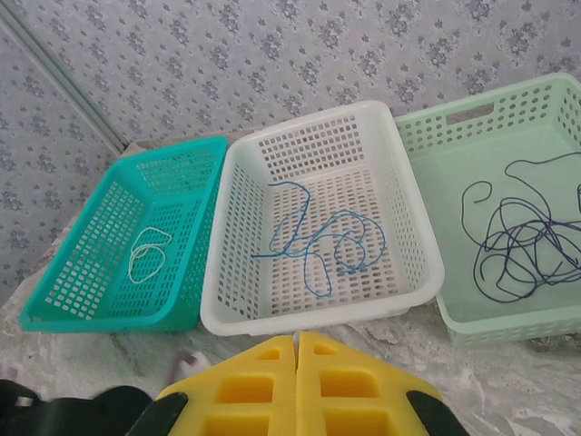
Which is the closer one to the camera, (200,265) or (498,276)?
(498,276)

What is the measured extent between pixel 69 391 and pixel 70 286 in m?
0.153

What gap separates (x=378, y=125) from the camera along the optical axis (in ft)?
1.767

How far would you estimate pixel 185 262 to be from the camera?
45.3 cm

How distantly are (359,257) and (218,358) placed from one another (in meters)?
0.233

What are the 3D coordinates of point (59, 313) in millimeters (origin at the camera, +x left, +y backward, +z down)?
(351, -530, 144)

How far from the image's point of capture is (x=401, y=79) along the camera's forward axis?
25.04 inches

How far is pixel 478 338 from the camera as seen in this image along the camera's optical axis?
1.176 feet

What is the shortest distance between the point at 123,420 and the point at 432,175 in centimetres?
49.5

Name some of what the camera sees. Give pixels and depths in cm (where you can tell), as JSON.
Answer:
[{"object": "blue cable", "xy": [312, 238]}, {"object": "black cable", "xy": [527, 241]}, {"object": "white basket", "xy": [309, 315], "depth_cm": 35.0}, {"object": "teal basket", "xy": [82, 313]}, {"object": "green basket", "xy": [508, 327], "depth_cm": 30.7}]

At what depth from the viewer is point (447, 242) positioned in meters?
0.464

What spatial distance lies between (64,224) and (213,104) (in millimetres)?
479

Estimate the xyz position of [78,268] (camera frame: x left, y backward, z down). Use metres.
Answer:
(0.348, -0.573, 0.081)

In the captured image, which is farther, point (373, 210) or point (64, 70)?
point (64, 70)

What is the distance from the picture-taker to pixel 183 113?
2.793 ft

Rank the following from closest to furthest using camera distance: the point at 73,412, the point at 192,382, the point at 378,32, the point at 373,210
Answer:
the point at 192,382, the point at 73,412, the point at 373,210, the point at 378,32

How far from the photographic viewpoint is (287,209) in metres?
0.596

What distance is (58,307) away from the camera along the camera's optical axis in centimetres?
53.1
